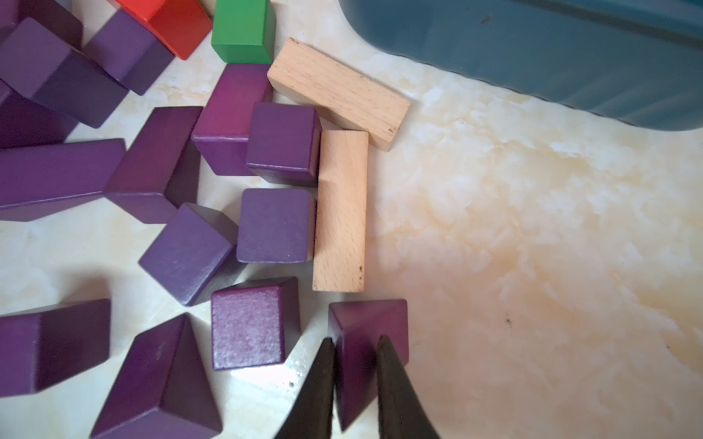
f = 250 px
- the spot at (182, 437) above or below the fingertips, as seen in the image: below
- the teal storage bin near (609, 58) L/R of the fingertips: right
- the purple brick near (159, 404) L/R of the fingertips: left
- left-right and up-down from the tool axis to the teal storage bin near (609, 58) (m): 0.103 to the right, 0.095 up
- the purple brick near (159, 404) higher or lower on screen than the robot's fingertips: lower
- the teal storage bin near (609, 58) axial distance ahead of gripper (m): 0.053
